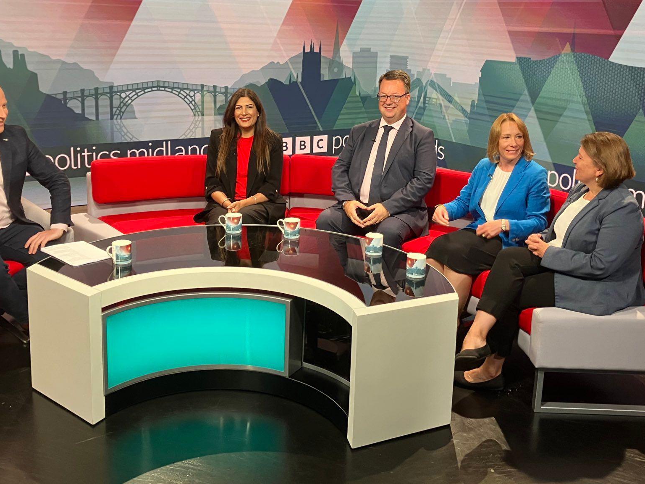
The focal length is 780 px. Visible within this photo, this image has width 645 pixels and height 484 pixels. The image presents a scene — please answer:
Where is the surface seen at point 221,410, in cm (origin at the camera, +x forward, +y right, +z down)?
(358, -47, 78)

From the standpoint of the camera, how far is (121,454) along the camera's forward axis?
317 cm

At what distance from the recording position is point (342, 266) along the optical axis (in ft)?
11.9

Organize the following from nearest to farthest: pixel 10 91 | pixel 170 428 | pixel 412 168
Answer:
pixel 170 428 → pixel 412 168 → pixel 10 91

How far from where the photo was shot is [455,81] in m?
6.58

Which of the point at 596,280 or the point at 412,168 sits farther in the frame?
the point at 412,168

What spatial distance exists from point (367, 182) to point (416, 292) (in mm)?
1720

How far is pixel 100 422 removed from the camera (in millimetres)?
3409

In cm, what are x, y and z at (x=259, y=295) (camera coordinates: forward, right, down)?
(364, -30, 25)

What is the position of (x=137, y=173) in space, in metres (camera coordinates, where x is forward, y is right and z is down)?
(5.04, -1.21, -0.45)

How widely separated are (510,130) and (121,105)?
3.38 meters

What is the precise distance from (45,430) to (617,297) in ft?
8.64

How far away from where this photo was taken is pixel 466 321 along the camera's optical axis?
15.2 feet

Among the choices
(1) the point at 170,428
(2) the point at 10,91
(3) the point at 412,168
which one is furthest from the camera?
(2) the point at 10,91

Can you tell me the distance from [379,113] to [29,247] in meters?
4.12

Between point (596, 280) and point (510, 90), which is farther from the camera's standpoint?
point (510, 90)

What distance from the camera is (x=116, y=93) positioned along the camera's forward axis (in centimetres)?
619

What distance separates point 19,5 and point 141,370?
3392 millimetres

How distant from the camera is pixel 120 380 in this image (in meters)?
3.54

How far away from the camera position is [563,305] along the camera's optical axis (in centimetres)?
365

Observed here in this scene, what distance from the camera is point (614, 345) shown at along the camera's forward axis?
11.7 feet

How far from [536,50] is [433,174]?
1720 millimetres

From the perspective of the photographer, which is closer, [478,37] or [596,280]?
[596,280]
